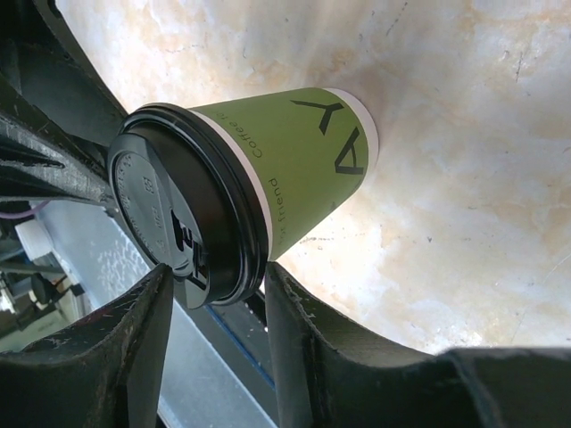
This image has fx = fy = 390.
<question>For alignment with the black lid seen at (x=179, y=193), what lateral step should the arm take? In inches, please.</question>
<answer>It comes to 0.5 in left.</answer>
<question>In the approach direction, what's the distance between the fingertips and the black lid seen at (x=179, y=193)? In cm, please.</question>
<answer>Around 1.2 cm to go.</answer>
